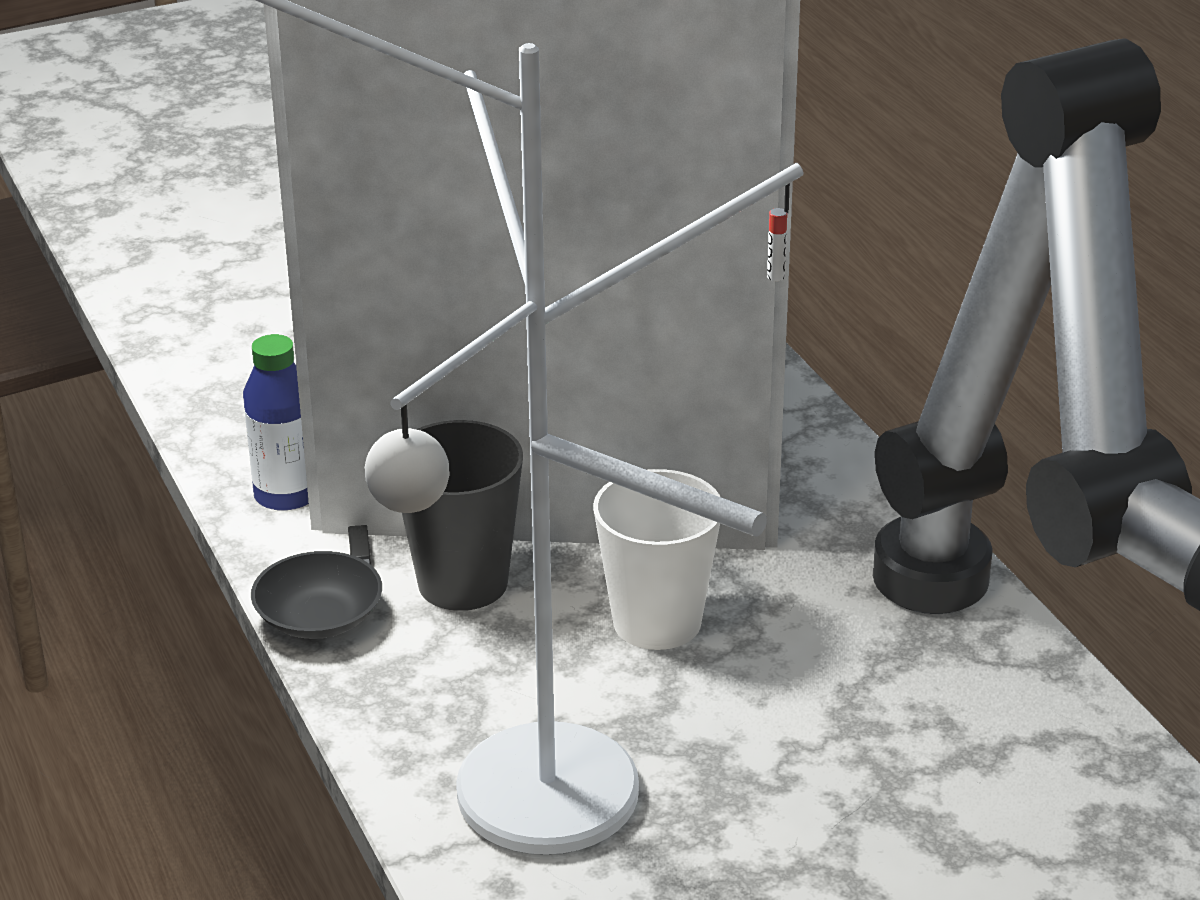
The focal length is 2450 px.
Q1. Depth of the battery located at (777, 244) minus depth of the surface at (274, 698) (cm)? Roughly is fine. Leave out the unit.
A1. -158

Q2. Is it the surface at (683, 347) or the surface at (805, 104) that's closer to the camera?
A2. surface at (683, 347)

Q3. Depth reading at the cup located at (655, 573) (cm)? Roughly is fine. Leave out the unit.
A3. 163

